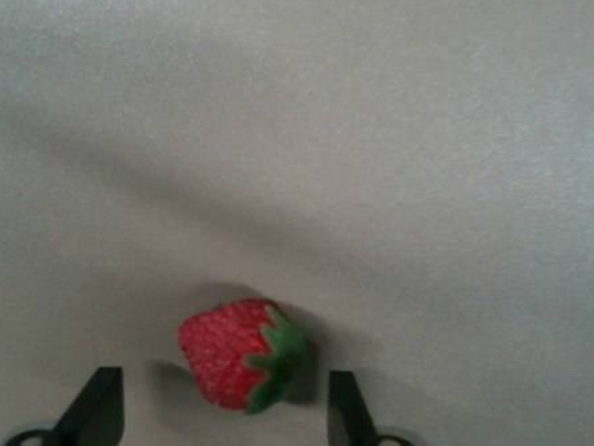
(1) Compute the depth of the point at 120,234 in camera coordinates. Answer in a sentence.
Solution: In camera coordinates, the point at 120,234 has a depth of 15.4 cm.
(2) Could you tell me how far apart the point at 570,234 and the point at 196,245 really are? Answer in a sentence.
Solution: Between the point at 570,234 and the point at 196,245, the distance is 10.7 cm.
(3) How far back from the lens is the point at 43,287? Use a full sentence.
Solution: The distance from the camera to the point at 43,287 comes out to 15.7 cm.
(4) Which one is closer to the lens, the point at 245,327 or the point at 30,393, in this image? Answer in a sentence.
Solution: Depth-wise, of the point at 245,327 and the point at 30,393, the nearer is the point at 245,327.
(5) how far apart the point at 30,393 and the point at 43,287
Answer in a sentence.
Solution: The estimated distance from the point at 43,287 to the point at 30,393 is 3.7 cm.
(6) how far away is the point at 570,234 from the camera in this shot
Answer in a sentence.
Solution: The estimated depth of the point at 570,234 from the camera is 15.2 cm.
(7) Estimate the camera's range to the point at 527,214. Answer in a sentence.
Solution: In camera coordinates, the point at 527,214 has a depth of 15.1 cm.
